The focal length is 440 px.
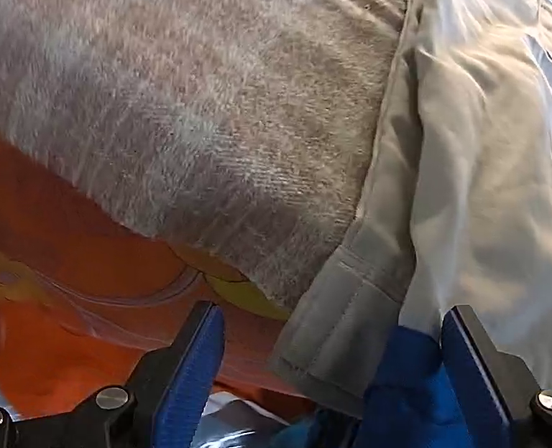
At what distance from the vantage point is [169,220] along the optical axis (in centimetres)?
14.6

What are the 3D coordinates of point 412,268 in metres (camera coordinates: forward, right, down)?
(0.152, 0.048, 0.016)

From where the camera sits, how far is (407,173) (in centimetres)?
16.9

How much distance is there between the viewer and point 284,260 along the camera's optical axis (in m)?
0.155

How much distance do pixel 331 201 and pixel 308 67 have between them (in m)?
0.064

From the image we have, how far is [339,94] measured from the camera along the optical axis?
18.5 centimetres

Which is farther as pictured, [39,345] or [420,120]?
[39,345]

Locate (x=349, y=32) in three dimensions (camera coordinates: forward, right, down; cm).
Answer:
(20.9, 3.6, -9.7)

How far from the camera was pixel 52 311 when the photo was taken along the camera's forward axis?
308mm

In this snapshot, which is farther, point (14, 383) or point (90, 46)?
point (14, 383)

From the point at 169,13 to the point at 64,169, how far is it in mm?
71

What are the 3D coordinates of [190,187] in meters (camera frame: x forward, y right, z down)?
(0.143, -0.028, -0.012)

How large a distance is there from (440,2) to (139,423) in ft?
0.852

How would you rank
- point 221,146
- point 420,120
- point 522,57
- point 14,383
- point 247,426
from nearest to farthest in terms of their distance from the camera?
point 221,146 → point 420,120 → point 522,57 → point 14,383 → point 247,426

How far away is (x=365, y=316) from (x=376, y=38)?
0.500 ft

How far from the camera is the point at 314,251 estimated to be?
0.153 meters

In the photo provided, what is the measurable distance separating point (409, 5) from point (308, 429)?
1.385 ft

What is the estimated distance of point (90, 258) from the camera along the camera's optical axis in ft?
0.699

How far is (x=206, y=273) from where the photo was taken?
0.615ft

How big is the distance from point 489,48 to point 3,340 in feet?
1.381

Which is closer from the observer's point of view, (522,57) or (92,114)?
(92,114)

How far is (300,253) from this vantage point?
0.154 metres

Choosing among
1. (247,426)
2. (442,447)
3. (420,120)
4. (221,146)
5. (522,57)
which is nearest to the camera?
(442,447)
